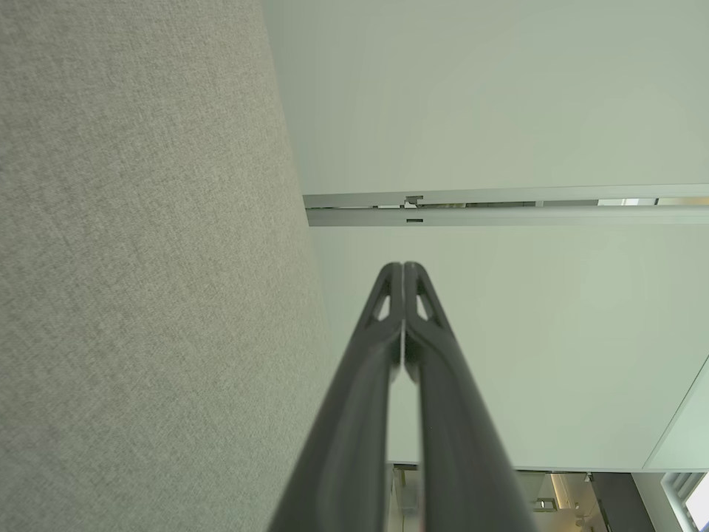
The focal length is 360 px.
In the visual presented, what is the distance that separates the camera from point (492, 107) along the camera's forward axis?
0.603 m

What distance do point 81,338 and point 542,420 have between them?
119.0 centimetres

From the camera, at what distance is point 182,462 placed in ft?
0.749

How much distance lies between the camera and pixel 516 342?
0.890m

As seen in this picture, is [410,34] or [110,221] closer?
[110,221]

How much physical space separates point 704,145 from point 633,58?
8.72 inches

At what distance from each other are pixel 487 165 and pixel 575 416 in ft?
2.712

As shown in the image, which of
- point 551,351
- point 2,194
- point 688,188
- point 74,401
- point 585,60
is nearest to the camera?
point 2,194

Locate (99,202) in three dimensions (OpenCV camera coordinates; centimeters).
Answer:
(-11.7, -3.0, 17.4)

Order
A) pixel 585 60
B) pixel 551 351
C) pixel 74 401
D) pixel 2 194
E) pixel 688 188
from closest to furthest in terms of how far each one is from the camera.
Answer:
pixel 2 194
pixel 74 401
pixel 585 60
pixel 688 188
pixel 551 351

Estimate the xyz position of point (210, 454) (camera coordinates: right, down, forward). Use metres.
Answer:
(-0.095, 0.126, 0.252)

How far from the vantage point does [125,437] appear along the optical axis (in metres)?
0.190

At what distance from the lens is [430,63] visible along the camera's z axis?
0.583 m

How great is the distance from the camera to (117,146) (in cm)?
18.2

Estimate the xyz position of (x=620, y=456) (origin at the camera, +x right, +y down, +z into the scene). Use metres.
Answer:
(0.857, 0.618, 1.066)

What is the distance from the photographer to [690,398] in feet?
2.910

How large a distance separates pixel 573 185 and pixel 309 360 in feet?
1.942

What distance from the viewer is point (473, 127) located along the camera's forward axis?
628mm

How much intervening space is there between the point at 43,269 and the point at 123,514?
5.10 inches

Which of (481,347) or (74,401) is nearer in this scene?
(74,401)

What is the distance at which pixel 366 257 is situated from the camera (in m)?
0.826

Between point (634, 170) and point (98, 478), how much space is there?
83.1 cm
